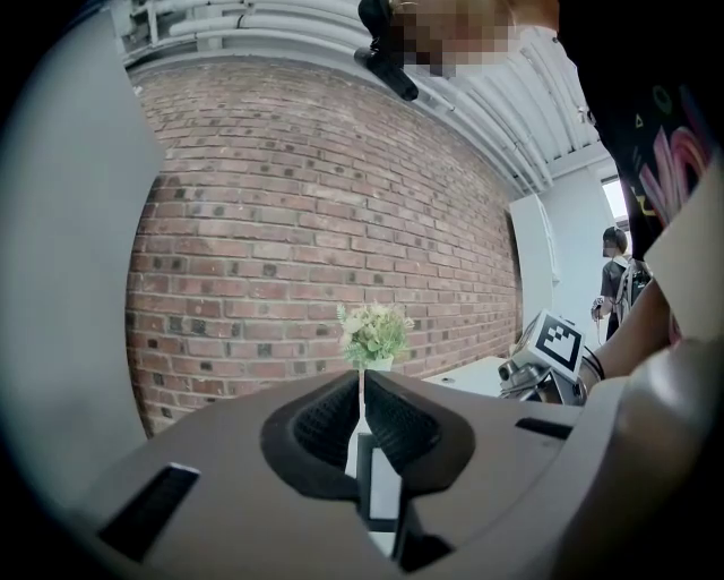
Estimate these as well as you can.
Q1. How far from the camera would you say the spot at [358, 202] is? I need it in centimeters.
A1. 62.7 centimeters, roughly.

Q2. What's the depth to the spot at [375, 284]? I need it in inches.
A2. The spot at [375, 284] sits about 24.7 inches away.

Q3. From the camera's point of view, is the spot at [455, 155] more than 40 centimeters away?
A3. Yes.

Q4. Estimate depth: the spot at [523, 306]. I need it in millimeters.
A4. It's about 1253 millimeters away.

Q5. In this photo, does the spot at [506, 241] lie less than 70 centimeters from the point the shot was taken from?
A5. No.

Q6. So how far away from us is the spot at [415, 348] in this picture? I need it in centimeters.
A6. Roughly 68.4 centimeters.

